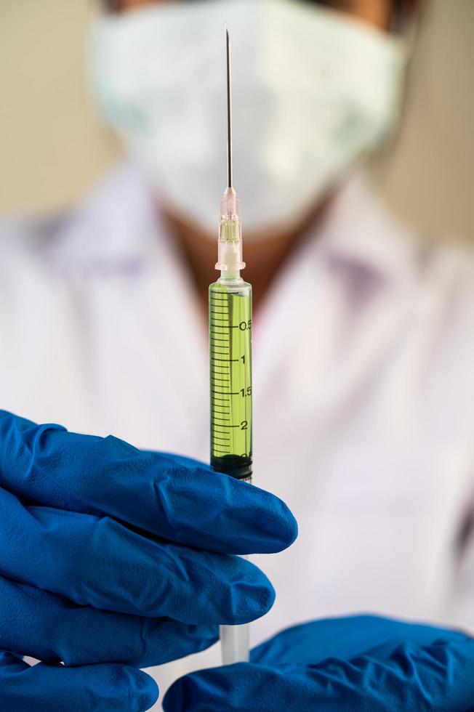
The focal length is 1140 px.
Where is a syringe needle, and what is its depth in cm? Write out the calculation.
Pixel: (228, 111)
Opposite edges: (227, 28), (230, 187)
Apparent span = sqrt((230 - 227)**2 + (187 - 28)**2) = 159 px
Real span ~ 3.9 cm
Depth = focal length * real span / apparent span = 1140 * 3.9 / 159 = 28.0 cm
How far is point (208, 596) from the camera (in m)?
0.28
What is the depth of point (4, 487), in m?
0.29
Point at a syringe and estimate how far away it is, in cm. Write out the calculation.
Pixel: (231, 356)
Opposite edges: (227, 33), (235, 661)
Apparent span = sqrt((235 - 227)**2 + (661 - 33)**2) = 628 px
Real span ~ 15.6 cm
Depth = focal length * real span / apparent span = 1140 * 15.6 / 628 = 28.3 cm
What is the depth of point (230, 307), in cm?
28.1
